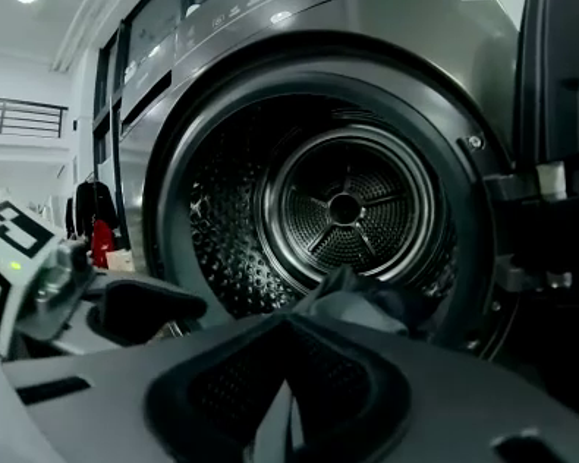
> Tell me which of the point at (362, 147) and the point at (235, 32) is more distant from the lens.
The point at (362, 147)
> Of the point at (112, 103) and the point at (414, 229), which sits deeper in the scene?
The point at (112, 103)
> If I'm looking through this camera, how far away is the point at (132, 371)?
4.8 cm
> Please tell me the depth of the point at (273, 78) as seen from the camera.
20.3 cm
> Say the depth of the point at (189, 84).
22.5 cm
